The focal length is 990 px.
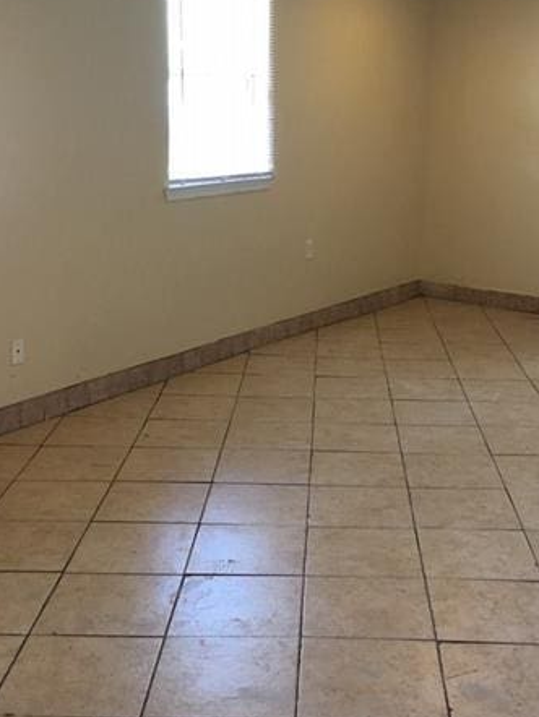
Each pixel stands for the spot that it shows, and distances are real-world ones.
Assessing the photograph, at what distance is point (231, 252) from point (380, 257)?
1.55m

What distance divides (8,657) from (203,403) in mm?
2047

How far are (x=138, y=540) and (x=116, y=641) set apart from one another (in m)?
0.59

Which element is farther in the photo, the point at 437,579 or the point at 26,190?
the point at 26,190

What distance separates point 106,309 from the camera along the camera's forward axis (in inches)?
177

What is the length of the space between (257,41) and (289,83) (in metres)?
0.35

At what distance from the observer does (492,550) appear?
3.17m

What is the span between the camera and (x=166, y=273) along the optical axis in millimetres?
4789

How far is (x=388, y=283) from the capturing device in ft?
21.5

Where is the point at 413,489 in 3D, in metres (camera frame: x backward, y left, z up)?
(-3.64, -0.53, -0.48)

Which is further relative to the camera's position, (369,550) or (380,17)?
(380,17)

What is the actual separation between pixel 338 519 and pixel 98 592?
0.86 m

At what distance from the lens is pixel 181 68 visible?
4643 millimetres

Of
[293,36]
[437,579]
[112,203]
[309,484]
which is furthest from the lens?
[293,36]

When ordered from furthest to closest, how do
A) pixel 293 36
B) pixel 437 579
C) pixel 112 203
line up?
pixel 293 36 → pixel 112 203 → pixel 437 579

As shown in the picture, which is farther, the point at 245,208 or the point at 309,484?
the point at 245,208

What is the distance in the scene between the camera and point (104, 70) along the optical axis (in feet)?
13.9

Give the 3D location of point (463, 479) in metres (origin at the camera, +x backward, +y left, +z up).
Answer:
(-3.73, -0.73, -0.45)

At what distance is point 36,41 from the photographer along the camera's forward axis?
3933 millimetres

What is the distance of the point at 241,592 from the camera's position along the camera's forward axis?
2.93 m

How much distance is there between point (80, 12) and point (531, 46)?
316 cm

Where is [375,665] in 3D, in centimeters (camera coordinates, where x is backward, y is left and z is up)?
(-256, -27, -78)

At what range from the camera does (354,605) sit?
2.85m
